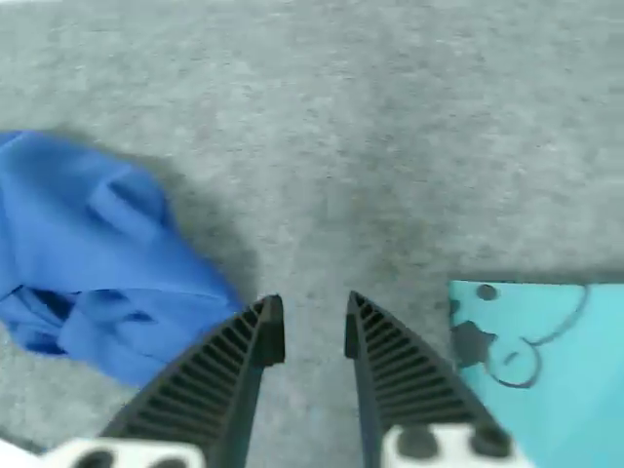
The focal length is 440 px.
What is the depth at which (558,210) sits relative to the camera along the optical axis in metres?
0.257

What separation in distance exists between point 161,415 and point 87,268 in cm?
12.6

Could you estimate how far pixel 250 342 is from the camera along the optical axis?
0.111m

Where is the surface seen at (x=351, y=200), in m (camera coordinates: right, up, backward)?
(0.023, 0.020, -0.253)

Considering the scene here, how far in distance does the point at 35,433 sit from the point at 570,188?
0.320 meters

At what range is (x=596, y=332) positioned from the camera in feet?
0.725

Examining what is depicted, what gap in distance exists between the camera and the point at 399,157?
260 mm

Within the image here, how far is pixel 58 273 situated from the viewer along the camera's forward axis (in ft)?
0.628

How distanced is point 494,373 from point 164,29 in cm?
27.1

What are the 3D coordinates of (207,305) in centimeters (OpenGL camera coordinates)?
(-4.8, -3.3, -20.4)

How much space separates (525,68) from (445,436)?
0.268 m

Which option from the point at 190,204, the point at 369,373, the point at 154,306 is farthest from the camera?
the point at 190,204

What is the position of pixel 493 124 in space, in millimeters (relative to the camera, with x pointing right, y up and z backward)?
(111, 67, -267)

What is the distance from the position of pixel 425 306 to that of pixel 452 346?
2.5cm

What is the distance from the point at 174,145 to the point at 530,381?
0.228 m

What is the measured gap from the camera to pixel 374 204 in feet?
0.831

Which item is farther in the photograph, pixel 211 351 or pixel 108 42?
pixel 108 42

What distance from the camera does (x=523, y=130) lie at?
10.52 inches

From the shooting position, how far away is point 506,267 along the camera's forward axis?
0.815 ft

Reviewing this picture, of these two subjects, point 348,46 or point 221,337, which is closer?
point 221,337

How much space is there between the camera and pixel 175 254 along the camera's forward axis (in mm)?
194

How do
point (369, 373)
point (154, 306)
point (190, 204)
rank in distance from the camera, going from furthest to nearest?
point (190, 204), point (154, 306), point (369, 373)
